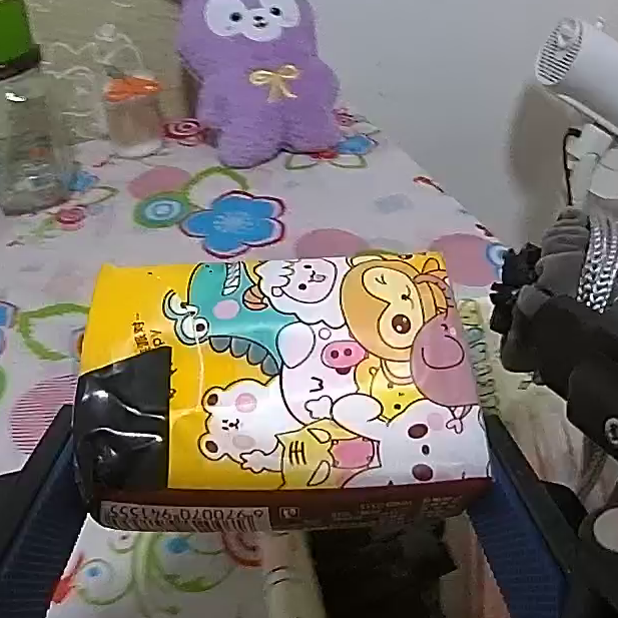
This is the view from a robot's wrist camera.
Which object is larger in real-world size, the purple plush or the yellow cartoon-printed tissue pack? The purple plush
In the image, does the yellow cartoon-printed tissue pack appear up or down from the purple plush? Down
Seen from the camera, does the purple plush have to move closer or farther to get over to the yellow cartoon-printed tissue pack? Closer
